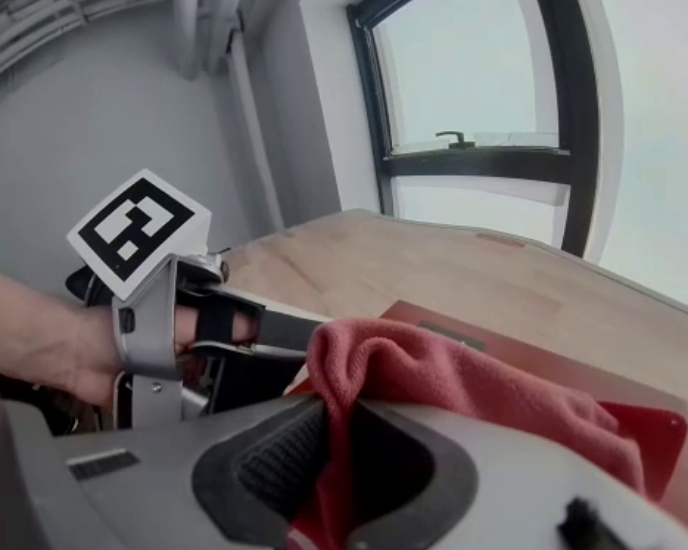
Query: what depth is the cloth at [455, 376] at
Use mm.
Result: 90
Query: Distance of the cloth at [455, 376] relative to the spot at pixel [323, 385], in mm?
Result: 61
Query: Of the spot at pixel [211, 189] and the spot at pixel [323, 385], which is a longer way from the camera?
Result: spot at pixel [211, 189]
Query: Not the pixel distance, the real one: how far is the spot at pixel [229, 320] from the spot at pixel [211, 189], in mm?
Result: 1970
